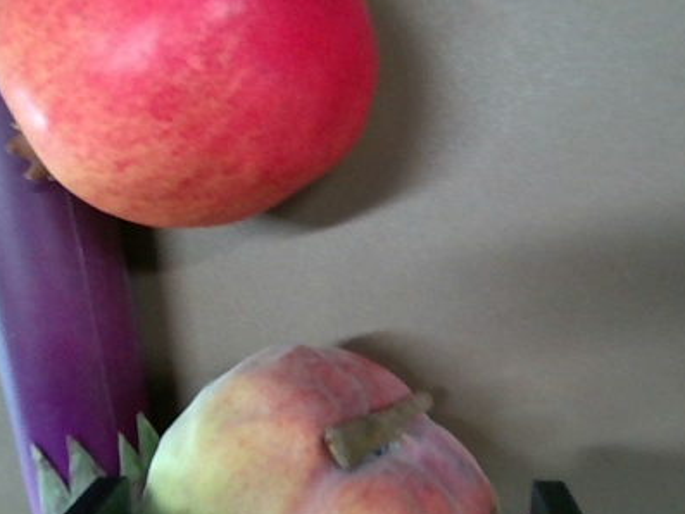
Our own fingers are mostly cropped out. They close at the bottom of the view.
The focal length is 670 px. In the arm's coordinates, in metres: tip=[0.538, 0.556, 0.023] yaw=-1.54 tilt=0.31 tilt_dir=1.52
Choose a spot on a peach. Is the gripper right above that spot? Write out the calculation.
Peach: at (320, 497)
Where the gripper would land: (340, 494)
Offset right in the image ≈ 0.006 m, after correcting for the viewing angle (in raw pixels, the point is left of the landing spot)
Offset up in the image ≈ 0.014 m
Image right, in the arm's axes = (cos(yaw), sin(yaw)) = (cos(-1.54), sin(-1.54)) = (0.031, -1.000)
Image up, in the arm's axes = (-sin(yaw), cos(yaw)) = (1.000, 0.031)
Move = offset right × image right + offset up × image up = 0.006 × (0.031, -1.000) + 0.014 × (1.000, 0.031) = (0.014, -0.006) m
New position = tip + move = (0.538, 0.556) + (0.014, -0.006) = (0.552, 0.550) m
Distance to move = √(0.014² + (-0.006)²) = 0.015 m
Lined up (within 0.02 m)? 0.015 < 0.02, so yes
